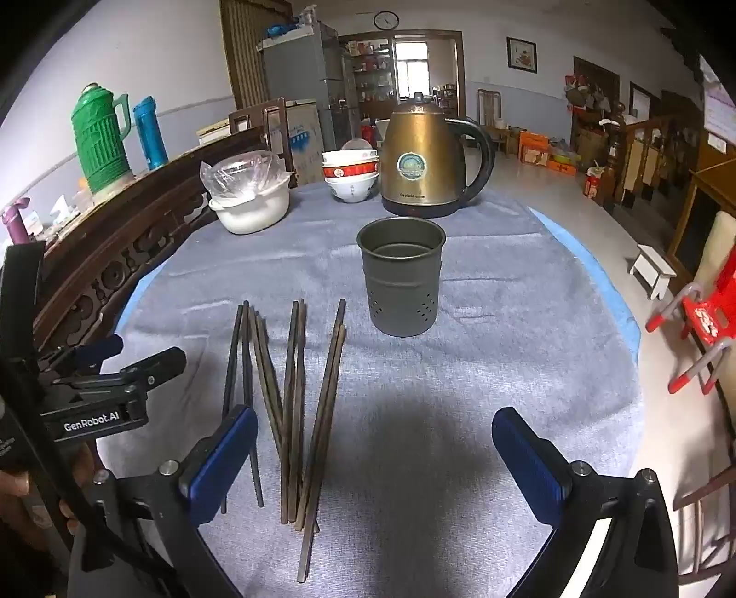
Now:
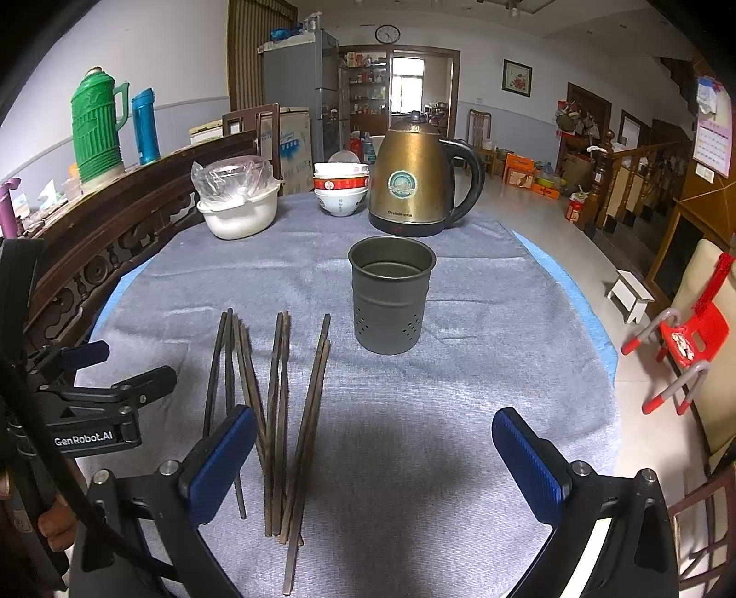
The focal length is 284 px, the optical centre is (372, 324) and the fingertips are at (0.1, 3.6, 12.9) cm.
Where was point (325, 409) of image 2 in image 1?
[341, 395]
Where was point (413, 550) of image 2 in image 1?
[429, 537]
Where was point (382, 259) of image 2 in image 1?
[393, 240]
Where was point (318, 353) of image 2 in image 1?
[333, 339]
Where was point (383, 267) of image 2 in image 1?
[394, 249]
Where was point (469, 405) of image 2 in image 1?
[488, 385]
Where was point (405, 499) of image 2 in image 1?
[422, 484]
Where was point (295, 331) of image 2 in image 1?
[311, 319]
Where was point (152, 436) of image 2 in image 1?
[173, 428]
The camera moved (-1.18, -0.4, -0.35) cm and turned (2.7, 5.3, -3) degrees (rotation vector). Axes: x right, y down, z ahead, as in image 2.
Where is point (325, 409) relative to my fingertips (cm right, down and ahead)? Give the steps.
Same point in image 1: (341, 395)
Lens distortion: too large to triangulate
Depth ≈ 25.0 cm
Right of the camera ≈ -4.4 cm
Down from the camera ≈ 7.9 cm
From the fingertips = (right, down, depth) - fingertips = (-4.4, 7.9, 25.0) - (0.1, 3.6, 12.9) = (-4.5, 4.3, 12.1) cm
Is that point where the fingertips would close? no
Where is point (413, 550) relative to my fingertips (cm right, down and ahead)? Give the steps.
Same point in image 1: (429, 537)
Lens distortion: large, but it has little effect on this depth
Without the rotation = (429, 537) rotated by (-2.7, -5.3, 3) degrees = (392, 558)
Parallax in x = 392 - 413 = -21 px
Pixels from centre = 392 - 372 = 20 px
Depth = (focal length × move right - pixels from centre × move ahead) / parallax = (284 × (-1.18) - 20 × (-0.35)) / (-21) = (-335.12 - (-7)) / (-21) = -328.12 / (-21) = 15.6 cm
Right of the camera ≈ 3.0 cm
Down from the camera ≈ 16.5 cm
From the fingertips = (right, down, depth) - fingertips = (3.0, 16.5, 15.6) - (0.1, 3.6, 12.9) = (2.9, 12.9, 2.7) cm
Is that point where the fingertips would close? no
